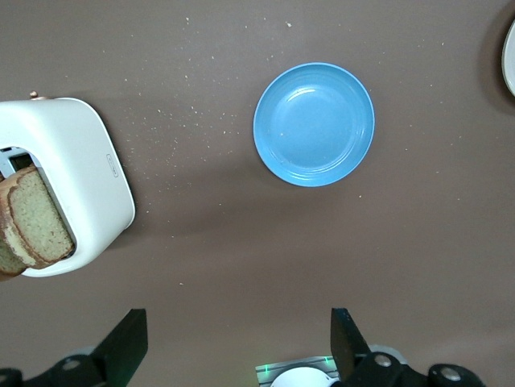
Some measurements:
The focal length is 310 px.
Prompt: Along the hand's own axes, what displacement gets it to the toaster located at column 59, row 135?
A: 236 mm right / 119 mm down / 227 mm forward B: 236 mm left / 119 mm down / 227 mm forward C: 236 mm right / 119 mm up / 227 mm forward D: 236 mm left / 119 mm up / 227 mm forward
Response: D

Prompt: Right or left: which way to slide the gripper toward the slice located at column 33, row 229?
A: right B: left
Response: B

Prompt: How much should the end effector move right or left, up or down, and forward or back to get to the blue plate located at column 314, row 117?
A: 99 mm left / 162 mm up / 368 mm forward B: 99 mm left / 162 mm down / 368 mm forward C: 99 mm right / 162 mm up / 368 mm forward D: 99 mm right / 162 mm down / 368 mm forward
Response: C

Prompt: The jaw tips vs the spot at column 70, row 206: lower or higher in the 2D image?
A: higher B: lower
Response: B

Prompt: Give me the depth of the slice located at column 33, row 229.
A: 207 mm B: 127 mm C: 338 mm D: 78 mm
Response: C

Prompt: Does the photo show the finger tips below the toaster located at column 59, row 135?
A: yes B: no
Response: A

